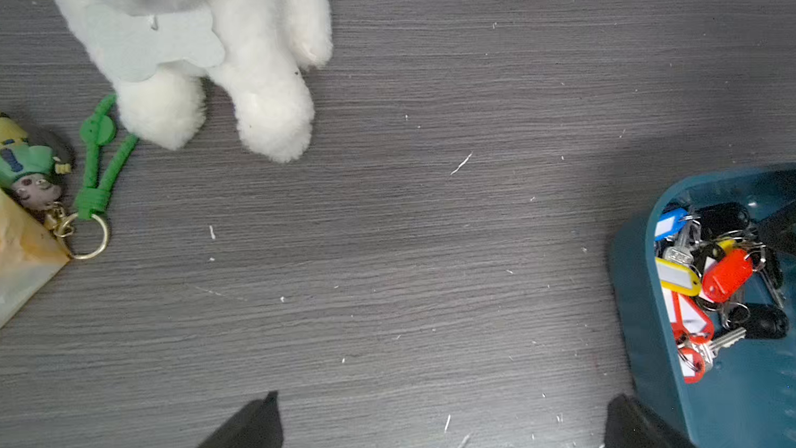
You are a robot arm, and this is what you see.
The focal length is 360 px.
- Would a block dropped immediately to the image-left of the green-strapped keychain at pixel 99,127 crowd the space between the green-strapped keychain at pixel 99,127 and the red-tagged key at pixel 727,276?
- No.
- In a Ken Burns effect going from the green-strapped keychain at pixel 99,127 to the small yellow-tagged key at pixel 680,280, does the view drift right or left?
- Right.
